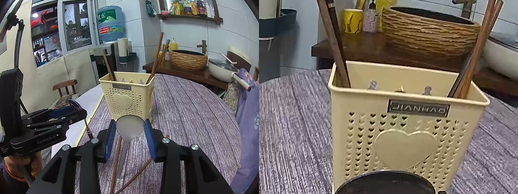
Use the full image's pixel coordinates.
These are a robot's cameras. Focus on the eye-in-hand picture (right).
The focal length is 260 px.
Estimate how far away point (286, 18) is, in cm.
73.8
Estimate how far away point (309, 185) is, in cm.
30.8
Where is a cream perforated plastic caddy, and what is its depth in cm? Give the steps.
Pixel: (405, 127)
Endpoints: (331, 124), (476, 126)
Span in pixels = sqrt((476 - 331)**2 + (126 - 124)**2) = 145 px
Real span ~ 13.0 cm
Distance = focal length * real span / span in pixels = 260 * 13.0 / 145 = 23.3 cm
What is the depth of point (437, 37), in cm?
78.7
